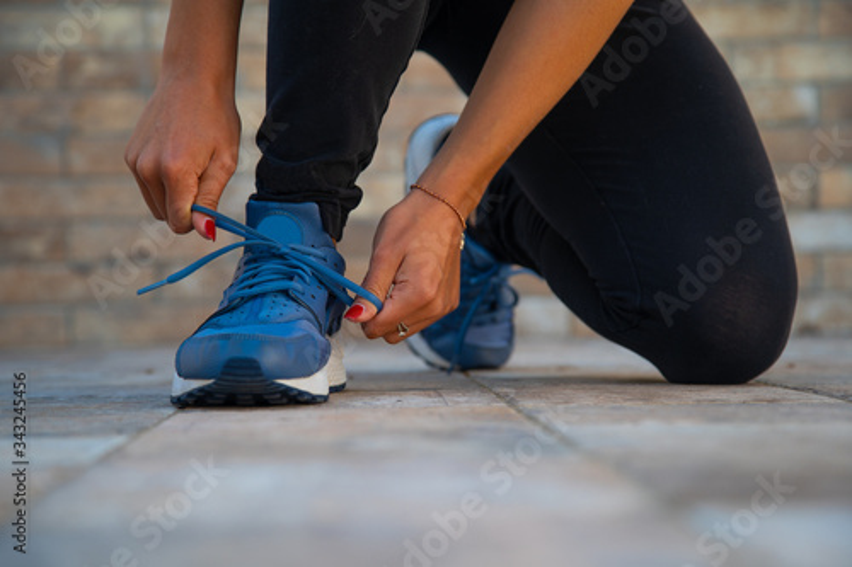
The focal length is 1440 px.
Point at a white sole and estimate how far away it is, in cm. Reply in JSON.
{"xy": [297, 385], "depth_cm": 98.0}
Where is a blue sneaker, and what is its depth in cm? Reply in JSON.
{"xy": [477, 285], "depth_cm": 141.3}
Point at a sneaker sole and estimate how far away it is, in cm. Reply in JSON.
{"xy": [259, 385], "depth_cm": 96.8}
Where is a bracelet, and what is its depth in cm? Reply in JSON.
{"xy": [449, 206], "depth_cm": 102.4}
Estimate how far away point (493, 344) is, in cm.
141.7
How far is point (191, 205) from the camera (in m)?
1.023
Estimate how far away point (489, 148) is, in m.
1.026
